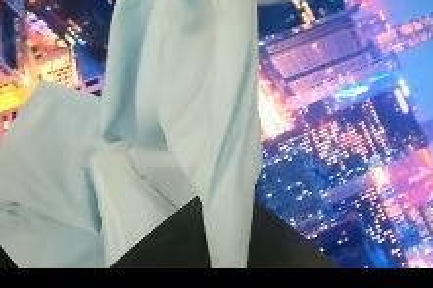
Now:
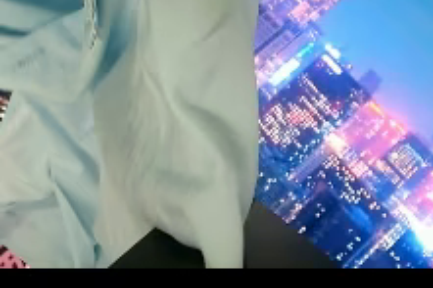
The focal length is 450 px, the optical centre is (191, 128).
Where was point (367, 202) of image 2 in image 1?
[390, 246]
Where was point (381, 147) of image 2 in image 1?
[419, 196]
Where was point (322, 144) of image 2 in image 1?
[365, 173]
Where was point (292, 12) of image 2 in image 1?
[378, 37]
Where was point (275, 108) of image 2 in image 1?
[332, 124]
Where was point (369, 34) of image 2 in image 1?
out of view
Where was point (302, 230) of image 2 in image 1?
[320, 250]
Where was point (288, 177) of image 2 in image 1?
[323, 194]
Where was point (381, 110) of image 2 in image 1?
[431, 161]
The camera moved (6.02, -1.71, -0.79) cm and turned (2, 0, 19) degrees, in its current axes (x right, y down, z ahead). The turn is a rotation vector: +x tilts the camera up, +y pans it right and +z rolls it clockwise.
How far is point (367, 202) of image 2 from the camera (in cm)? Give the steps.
Match in image 1: (390, 246)
Lens distortion: small
With the camera's turn undone = (390, 246) rotated by (-2, 0, -19) degrees = (422, 191)
Disparity in x = 422 - 367 = 55 px
Pixels from centre = 422 - 191 = 231 px
Depth = (focal length * move right - pixels from centre * move ahead) / disparity = (450 * 6.02 - 231 * (-0.79)) / 55 = (2709 - (-182.49)) / 55 = 2891.49 / 55 = 52.6 cm
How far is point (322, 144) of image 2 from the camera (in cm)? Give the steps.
Match in image 1: (365, 173)
Lens distortion: small
With the camera's turn undone = (365, 173) rotated by (-2, 0, -19) degrees = (373, 129)
Disparity in x = 373 - 322 = 51 px
Pixels from centre = 373 - 191 = 182 px
Depth = (focal length * move right - pixels from centre * move ahead) / disparity = (450 * 6.02 - 182 * (-0.79)) / 51 = (2709 - (-143.78)) / 51 = 2852.78 / 51 = 55.9 cm
